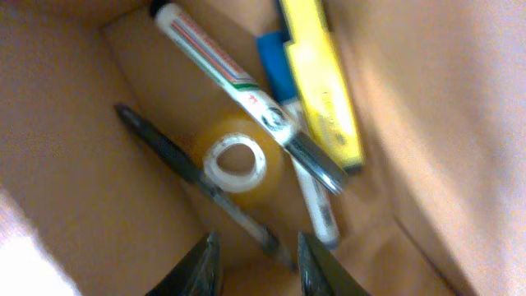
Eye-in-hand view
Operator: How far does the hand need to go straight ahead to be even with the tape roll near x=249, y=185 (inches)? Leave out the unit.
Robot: 3.1
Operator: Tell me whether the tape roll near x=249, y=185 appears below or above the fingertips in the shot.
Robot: above
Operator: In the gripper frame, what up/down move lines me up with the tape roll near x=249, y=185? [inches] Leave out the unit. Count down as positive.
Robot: 1.0
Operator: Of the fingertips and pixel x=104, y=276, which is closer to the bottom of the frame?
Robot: pixel x=104, y=276
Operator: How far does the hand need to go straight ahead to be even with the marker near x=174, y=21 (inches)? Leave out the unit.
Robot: 3.4
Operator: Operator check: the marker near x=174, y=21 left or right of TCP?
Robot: left
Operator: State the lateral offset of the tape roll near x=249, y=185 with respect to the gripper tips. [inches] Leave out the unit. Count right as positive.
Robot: -0.3
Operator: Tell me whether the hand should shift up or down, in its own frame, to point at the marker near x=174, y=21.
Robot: up
